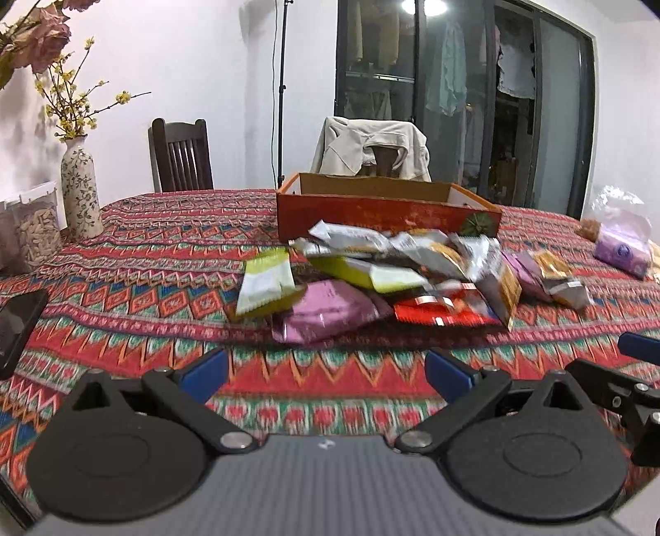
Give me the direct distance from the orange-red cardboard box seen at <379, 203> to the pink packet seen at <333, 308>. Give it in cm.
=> 20.5
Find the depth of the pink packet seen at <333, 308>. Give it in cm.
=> 23.9
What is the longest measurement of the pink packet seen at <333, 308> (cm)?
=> 8.0
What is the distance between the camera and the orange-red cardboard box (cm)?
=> 39.3
